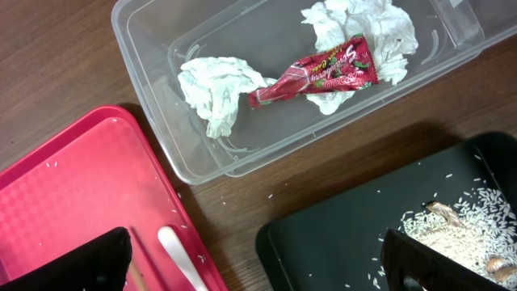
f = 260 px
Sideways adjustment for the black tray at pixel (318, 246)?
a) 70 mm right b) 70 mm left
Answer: a
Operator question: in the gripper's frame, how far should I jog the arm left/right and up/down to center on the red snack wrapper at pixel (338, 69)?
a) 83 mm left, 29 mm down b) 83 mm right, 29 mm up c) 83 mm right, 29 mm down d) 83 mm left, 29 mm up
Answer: b
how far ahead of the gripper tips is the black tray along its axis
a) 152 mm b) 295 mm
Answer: a
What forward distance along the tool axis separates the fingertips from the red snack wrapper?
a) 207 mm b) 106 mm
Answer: a
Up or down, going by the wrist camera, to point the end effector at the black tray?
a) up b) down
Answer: b
